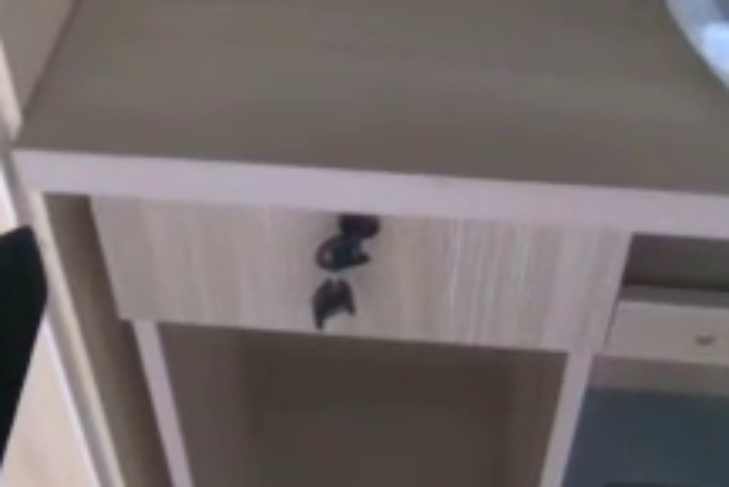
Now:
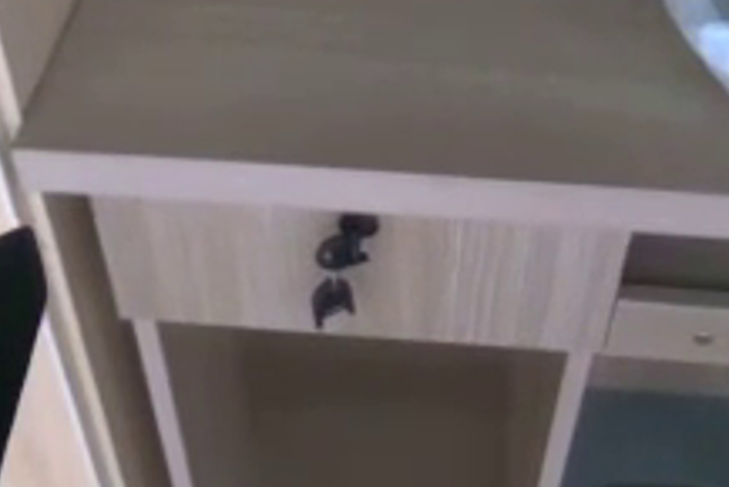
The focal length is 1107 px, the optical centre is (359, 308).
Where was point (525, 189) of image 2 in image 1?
[526, 190]
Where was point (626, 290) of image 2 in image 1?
[626, 291]
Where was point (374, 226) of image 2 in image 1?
[375, 227]
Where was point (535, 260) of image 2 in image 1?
[536, 261]
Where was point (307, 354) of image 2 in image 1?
[308, 354]
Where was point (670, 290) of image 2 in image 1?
[669, 291]
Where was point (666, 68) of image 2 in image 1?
[668, 69]
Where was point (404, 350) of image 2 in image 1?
[405, 350]
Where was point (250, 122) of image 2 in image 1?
[250, 123]
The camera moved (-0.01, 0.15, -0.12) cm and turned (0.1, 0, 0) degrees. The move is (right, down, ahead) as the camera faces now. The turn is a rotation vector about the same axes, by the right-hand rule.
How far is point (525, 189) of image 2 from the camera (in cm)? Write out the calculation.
Same point in image 1: (526, 190)
Lens distortion: small
With the camera's turn undone = (526, 190) rotated by (-0.1, 0, 0) degrees = (526, 192)
Disparity in y = 192 - 189 = 3 px, too small to triangulate
Depth ≈ 52.9 cm
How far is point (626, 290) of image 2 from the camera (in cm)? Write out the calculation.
Same point in image 1: (626, 291)
Lens distortion: small
With the camera's turn undone = (626, 291) rotated by (-0.1, 0, 0) degrees = (626, 293)
Disparity in y = 293 - 290 = 3 px, too small to triangulate
Depth ≈ 60.6 cm
